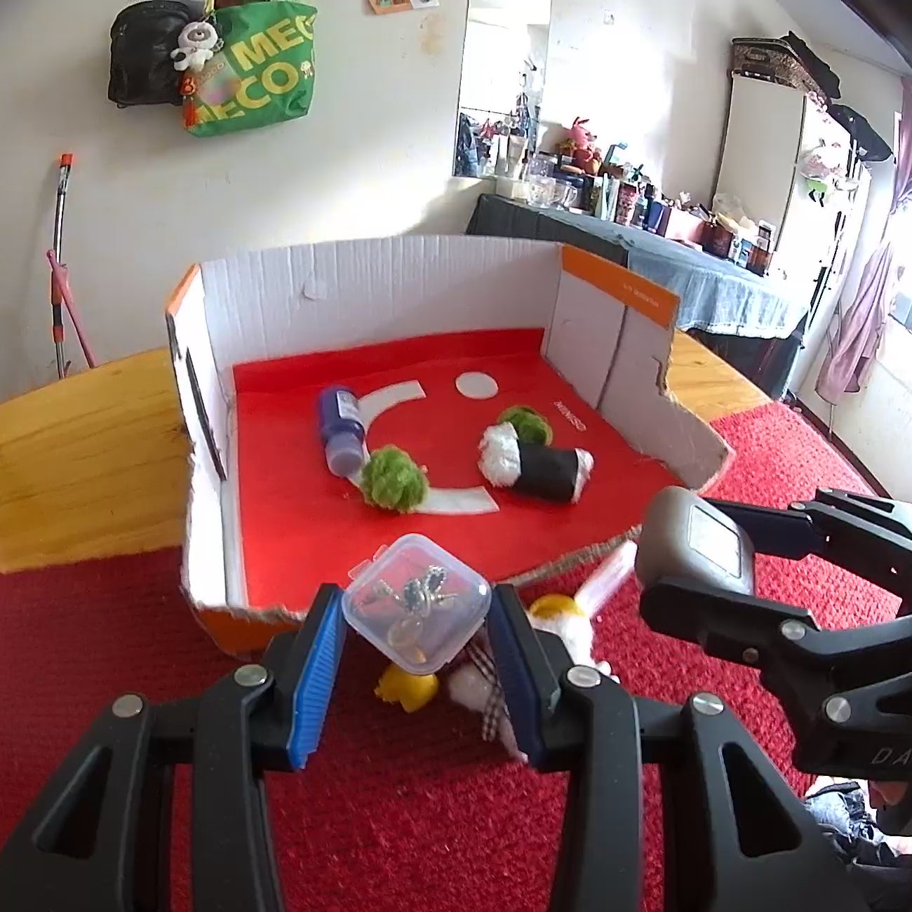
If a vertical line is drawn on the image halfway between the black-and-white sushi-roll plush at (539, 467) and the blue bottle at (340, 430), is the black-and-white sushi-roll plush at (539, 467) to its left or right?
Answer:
right
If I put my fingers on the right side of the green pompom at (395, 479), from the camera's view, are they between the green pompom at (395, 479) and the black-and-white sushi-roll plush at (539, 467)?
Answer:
yes
